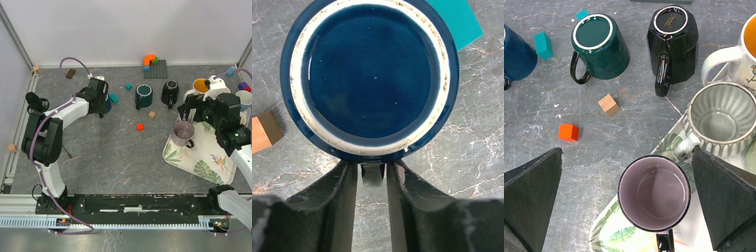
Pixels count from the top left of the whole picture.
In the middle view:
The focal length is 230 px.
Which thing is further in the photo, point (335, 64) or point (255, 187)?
point (255, 187)

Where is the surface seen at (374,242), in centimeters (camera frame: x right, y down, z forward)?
(-0.3, 11.1, 21.4)

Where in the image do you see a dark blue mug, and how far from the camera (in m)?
(371,73), 0.102 m

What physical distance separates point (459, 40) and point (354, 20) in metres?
0.087

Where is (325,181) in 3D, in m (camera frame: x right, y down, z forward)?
(-0.022, 0.023, 0.094)

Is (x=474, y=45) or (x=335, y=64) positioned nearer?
(x=335, y=64)

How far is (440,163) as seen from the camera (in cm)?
20.0

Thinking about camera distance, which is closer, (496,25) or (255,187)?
(496,25)

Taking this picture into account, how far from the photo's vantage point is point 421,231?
50mm

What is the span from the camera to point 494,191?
208 mm

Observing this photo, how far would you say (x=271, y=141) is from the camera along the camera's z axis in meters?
0.167

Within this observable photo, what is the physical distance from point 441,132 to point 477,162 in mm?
44

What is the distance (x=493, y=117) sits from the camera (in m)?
0.193

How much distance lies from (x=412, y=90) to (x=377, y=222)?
0.497 feet

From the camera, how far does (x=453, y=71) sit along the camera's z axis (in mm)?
100

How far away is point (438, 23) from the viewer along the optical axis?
9.7 centimetres

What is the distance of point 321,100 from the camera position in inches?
4.06
